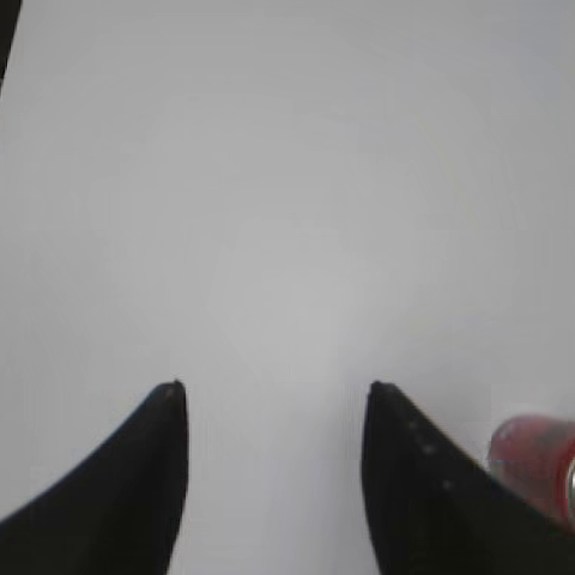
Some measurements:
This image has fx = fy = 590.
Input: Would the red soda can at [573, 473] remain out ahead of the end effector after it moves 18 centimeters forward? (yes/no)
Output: No
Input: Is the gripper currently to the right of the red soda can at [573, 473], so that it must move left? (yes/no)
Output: No
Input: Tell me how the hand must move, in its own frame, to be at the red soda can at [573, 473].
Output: Right by 12.4 centimeters / down by 9.0 centimeters / forward by 9.8 centimeters
